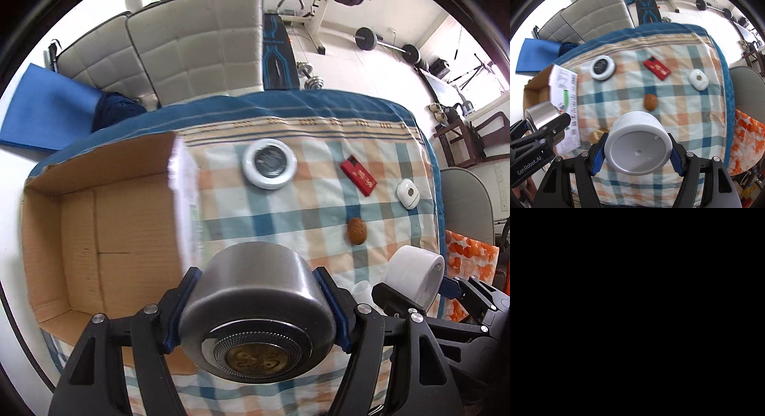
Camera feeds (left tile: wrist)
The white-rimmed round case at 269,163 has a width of 0.080m.
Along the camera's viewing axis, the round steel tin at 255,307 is 0.068m out.
